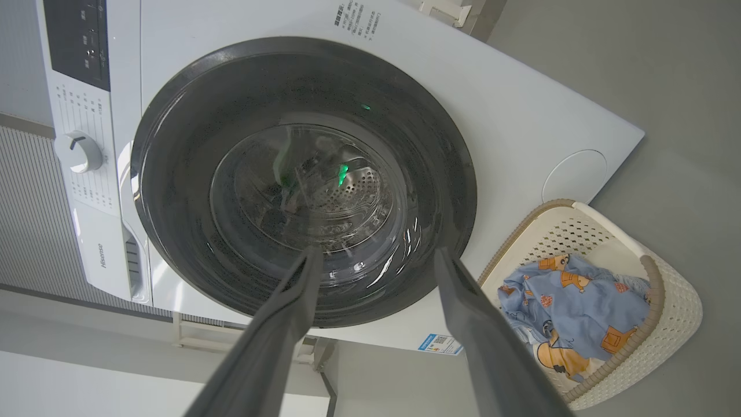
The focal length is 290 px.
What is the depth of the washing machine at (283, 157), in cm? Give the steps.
Physical span ≈ 75.2 cm
Opposite edges: (54, 124), (588, 201)
Apparent span = √((588 − 54)² + (201 − 124)²) = 540 px
Depth = focal length × physical span / apparent span = 290 × 75.2 / 540 = 40.4 cm
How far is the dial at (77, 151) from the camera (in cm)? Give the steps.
Physical span ≈ 4.9 cm
Opposite edges: (72, 132), (83, 172)
Apparent span = √((83 − 72)² + (172 − 132)²) = 41 px
Depth = focal length × physical span / apparent span = 290 × 4.9 / 41 = 34.7 cm
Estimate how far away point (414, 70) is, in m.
0.332
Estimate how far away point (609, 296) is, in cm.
35.8
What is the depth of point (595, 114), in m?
0.379
